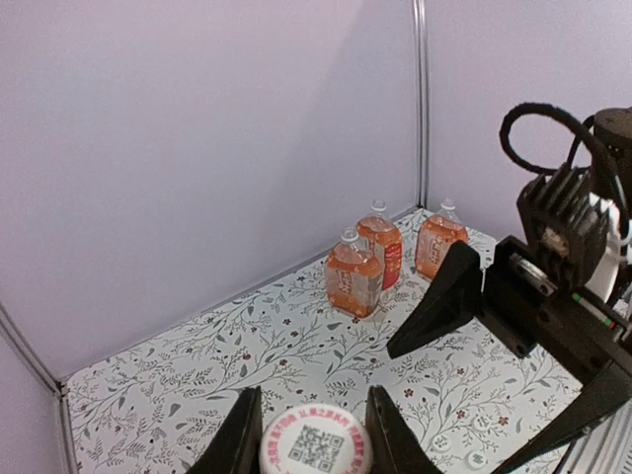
1. Which is the closer of the two, the surface at [340, 89] or the surface at [271, 376]?
the surface at [271, 376]
2. 41 centimeters: is the surface at [342, 275] farther than that from the camera? Return a boolean.
true
3. Does the surface at [436, 341] sit beyond the 100 centimeters mark from the camera? Return a boolean.
false
4. Of the surface at [518, 267] and the surface at [569, 218], which is a longer way from the camera?
the surface at [518, 267]
